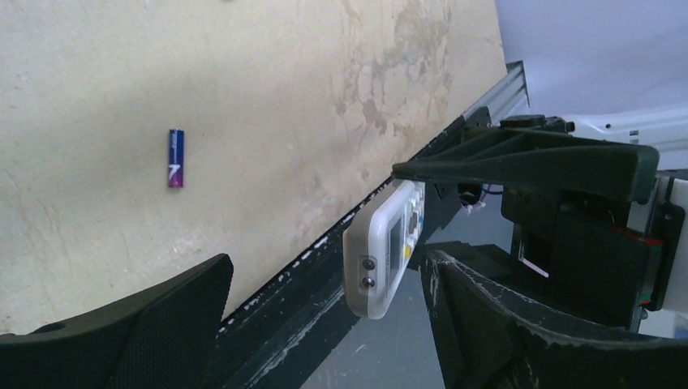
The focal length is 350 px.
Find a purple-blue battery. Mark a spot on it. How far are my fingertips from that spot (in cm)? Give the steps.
Where the fingertips would meet: pixel (330, 254), depth ≈ 14.8 cm
Purple-blue battery: pixel (176, 158), depth ≈ 25.5 cm
Ahead = object depth - fingertip depth = 25.5 - 14.8 = 10.7 cm
Right of the fingertips ≈ -11.9 cm
Down from the fingertips ≈ -5.3 cm
Straight-line distance = √(ahead² + right² + down²) = √(10.7² + (-11.9)² + (-5.3)²) = 16.9 cm
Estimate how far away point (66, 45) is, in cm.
21.4
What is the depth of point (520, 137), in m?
0.20
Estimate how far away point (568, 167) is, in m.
0.15
